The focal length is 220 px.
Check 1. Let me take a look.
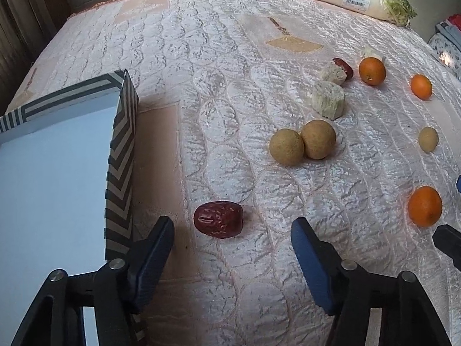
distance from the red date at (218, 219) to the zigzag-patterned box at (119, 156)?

7.0 cm

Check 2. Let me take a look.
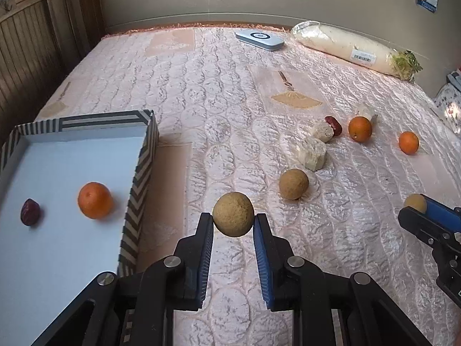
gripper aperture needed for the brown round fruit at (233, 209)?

2.2 cm

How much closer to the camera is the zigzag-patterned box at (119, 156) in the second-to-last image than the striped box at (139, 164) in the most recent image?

4.5 cm

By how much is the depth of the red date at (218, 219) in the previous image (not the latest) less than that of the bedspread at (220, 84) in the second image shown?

18.4 cm

